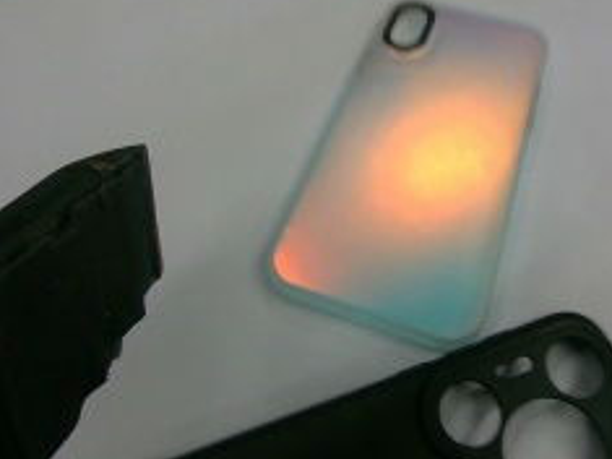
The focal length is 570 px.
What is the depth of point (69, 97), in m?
0.234
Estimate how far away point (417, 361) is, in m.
0.179
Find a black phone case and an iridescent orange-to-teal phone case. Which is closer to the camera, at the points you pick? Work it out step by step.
Black phone case: at (483, 410), depth ~ 16.5 cm
Iridescent orange-to-teal phone case: at (417, 176), depth ~ 21.7 cm
Depths: 16.5 < 21.7
Closer to the camera: black phone case
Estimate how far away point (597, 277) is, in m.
0.196
